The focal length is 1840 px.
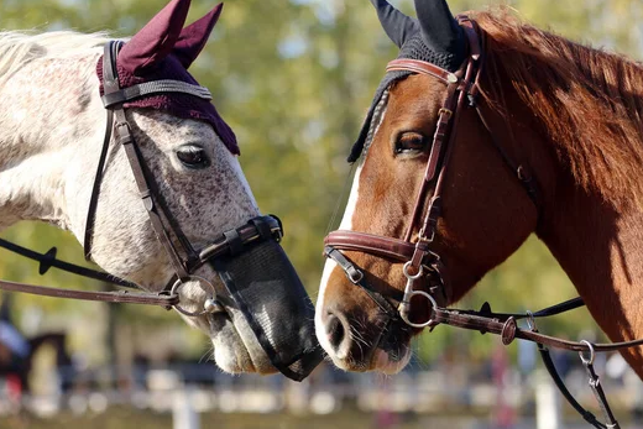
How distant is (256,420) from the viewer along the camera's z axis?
120 feet

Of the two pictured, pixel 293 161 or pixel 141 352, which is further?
pixel 141 352

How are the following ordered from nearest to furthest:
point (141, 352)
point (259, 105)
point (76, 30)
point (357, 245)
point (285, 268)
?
point (357, 245)
point (285, 268)
point (76, 30)
point (259, 105)
point (141, 352)

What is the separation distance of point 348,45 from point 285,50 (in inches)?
170

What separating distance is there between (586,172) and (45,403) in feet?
119

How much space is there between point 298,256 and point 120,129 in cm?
3037

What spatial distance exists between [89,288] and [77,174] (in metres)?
29.7

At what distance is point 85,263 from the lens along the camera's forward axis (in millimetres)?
30020

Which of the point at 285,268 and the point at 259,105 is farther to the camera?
the point at 259,105

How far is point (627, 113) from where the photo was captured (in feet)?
21.0

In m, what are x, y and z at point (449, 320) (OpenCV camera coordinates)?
(0.45, 0.37, 6.42)

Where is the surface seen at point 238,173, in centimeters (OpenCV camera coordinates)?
(-35, -17, 778)

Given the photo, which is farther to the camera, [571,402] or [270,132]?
[270,132]

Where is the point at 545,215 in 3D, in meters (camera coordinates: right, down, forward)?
(0.81, 0.00, 6.67)

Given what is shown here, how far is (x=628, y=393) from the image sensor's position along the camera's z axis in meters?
47.1

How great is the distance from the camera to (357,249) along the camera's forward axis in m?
6.39

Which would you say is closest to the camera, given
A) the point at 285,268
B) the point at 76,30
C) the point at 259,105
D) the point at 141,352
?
the point at 285,268

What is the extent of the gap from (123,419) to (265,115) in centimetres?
670

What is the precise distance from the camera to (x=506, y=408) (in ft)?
116

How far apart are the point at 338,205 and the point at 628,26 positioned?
858 inches

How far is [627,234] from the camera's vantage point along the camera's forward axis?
635cm

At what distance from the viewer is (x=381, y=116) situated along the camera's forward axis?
22.0ft

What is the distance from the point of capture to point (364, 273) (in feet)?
21.0
